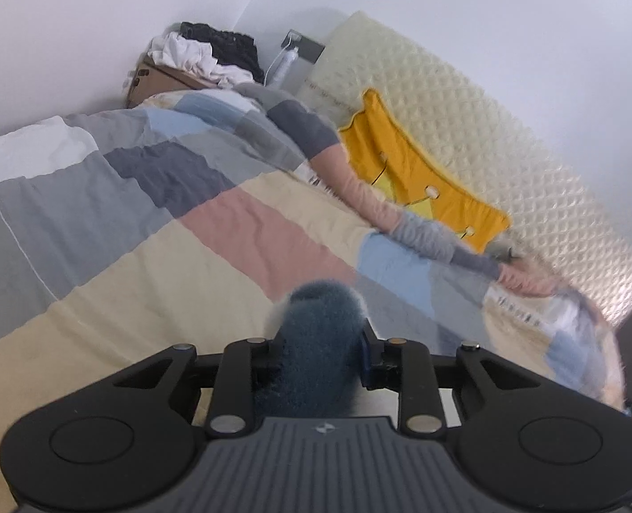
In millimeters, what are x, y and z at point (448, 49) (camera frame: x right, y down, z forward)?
(503, -794, 1033)

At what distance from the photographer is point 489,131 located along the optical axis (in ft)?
3.33

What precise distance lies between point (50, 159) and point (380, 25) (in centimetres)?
115.9

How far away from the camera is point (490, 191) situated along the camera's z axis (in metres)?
1.08

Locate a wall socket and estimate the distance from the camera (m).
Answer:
[303,43], 1.141 m

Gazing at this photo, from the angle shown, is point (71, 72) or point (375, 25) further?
point (375, 25)

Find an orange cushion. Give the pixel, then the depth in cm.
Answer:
(416, 173), 98.8 cm

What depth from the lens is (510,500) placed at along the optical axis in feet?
0.12

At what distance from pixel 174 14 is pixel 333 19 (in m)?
0.62

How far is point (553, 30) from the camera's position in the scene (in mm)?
864

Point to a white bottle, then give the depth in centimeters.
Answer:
(285, 64), 115.9 centimeters

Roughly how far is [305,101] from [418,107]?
40.9cm

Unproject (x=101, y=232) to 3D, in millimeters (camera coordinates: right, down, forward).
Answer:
(-223, -23, 295)

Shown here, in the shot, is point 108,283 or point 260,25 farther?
point 260,25

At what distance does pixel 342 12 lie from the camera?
3.533 ft

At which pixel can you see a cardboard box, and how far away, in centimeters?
[158, 79], 89.4 centimeters

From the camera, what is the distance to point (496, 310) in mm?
713

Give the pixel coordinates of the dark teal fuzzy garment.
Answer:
(318, 324)

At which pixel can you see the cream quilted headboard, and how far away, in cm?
[506,114], 98.0 cm

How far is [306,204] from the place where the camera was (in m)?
0.62

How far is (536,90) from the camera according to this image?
38.86 inches

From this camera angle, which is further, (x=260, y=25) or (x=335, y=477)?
(x=260, y=25)

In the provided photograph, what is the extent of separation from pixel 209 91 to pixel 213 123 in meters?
0.11
